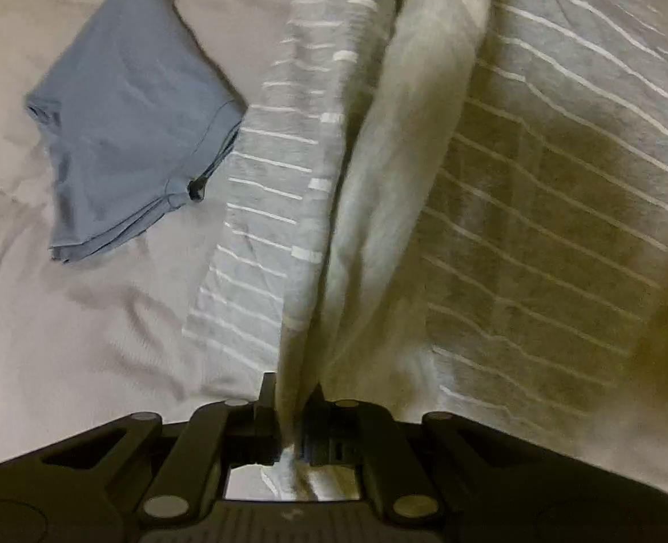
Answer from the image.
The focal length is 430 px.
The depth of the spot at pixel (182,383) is 0.305 m.
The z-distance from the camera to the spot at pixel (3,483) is 0.050 m.
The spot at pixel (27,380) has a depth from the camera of 0.304 m.
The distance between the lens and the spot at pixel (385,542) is 0.053 m.
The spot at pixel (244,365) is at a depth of 0.291 m.
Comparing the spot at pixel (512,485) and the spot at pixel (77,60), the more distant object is the spot at pixel (77,60).
